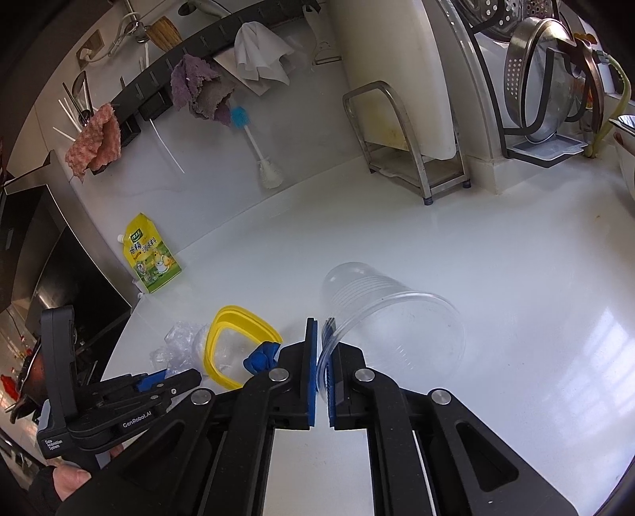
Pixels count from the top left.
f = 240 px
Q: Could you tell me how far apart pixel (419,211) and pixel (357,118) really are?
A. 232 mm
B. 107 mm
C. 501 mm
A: A
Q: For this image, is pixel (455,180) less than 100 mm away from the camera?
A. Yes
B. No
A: B
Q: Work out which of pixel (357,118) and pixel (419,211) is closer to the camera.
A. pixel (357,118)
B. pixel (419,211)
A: B
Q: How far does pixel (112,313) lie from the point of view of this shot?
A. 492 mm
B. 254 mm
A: A
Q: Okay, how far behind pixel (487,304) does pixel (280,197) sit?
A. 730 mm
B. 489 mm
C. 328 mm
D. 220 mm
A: C
